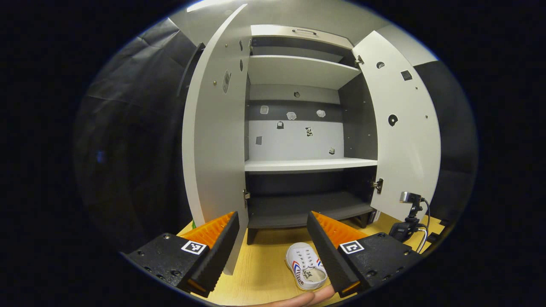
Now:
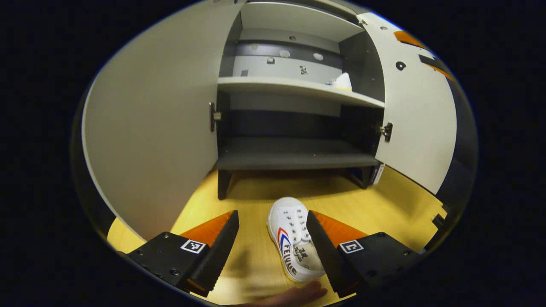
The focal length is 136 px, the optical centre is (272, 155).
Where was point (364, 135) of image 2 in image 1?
[362, 186]
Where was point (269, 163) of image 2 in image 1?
[286, 223]
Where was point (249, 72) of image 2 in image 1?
[263, 138]
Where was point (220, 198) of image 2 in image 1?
[248, 243]
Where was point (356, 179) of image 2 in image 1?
[358, 220]
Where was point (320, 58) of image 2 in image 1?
[323, 114]
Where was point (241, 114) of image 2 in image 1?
[259, 176]
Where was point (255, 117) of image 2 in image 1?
[271, 178]
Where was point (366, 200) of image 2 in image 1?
hidden
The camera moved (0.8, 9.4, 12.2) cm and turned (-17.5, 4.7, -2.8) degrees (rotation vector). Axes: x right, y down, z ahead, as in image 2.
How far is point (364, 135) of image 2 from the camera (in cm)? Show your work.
Same point in image 1: (362, 186)
Lens distortion: too large to triangulate
Estimated depth ≈ 39.6 cm
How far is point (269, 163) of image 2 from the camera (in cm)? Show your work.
Same point in image 1: (286, 223)
Lens distortion: too large to triangulate
Estimated depth ≈ 28.8 cm
